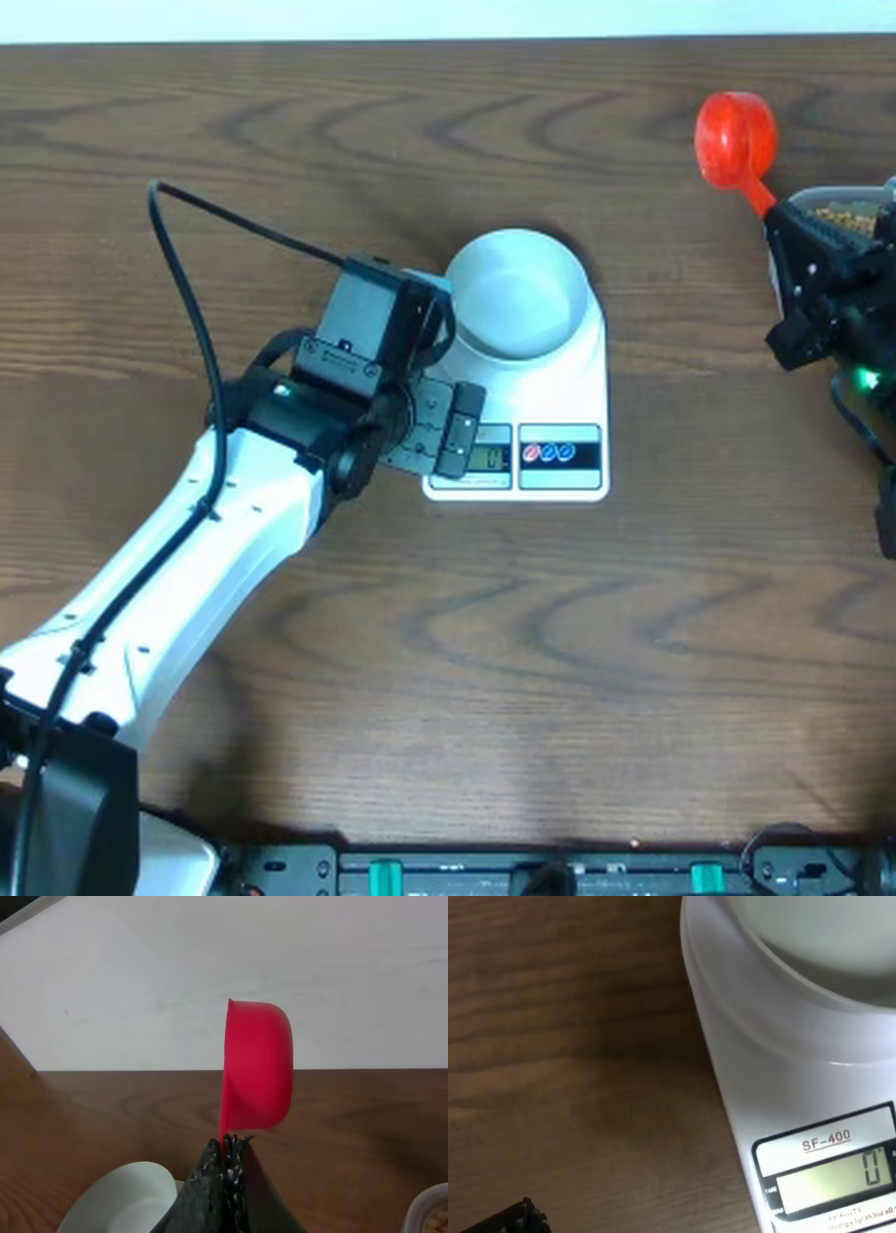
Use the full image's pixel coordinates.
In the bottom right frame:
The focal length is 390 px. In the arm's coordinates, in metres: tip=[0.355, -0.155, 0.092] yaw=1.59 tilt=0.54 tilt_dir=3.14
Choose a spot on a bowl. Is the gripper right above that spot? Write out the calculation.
Bowl: at (889, 939)
Where the gripper would land: (720, 1177)
Offset right in the image ≈ 0.070 m
Offset up in the image ≈ 0.105 m
Image right, in the arm's axes = (cos(yaw), sin(yaw)) = (cos(1.59), sin(1.59)) = (-0.019, 1.000)
Image up, in the arm's axes = (-sin(yaw), cos(yaw)) = (-1.000, -0.019)
Move = offset right × image right + offset up × image up = 0.070 × (-0.019, 1.000) + 0.105 × (-1.000, -0.019) = (-0.106, 0.068) m
Target = tip + move = (0.355, -0.155) + (-0.106, 0.068) = (0.249, -0.087) m
Distance to move = √((-0.106)² + 0.068²) = 0.126 m
Lined up (within 0.02 m)? 0.126 ≥ 0.02, so no
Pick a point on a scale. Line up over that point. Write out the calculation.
Scale: at (819, 1083)
Where the gripper would land: (720, 1177)
Offset right in the image ≈ 0.044 m
Offset up in the image ≈ 0.045 m
Image right, in the arm's axes = (cos(yaw), sin(yaw)) = (cos(1.59), sin(1.59)) = (-0.019, 1.000)
Image up, in the arm's axes = (-sin(yaw), cos(yaw)) = (-1.000, -0.019)
Move = offset right × image right + offset up × image up = 0.044 × (-0.019, 1.000) + 0.045 × (-1.000, -0.019) = (-0.046, 0.043) m
Target = tip + move = (0.355, -0.155) + (-0.046, 0.043) = (0.309, -0.112) m
Distance to move = √((-0.046)² + 0.043²) = 0.063 m
Lined up before moving (within 0.02 m)? 0.063 ≥ 0.02, so no
